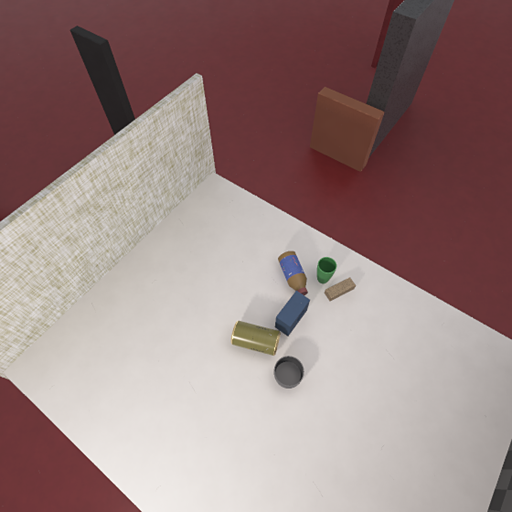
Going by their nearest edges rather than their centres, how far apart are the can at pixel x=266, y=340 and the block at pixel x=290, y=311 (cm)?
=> 1.3
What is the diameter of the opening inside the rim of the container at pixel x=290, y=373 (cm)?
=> 7.2
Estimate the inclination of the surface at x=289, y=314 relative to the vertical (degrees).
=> 90
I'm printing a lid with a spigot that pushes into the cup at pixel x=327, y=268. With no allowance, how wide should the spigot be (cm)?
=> 4.8
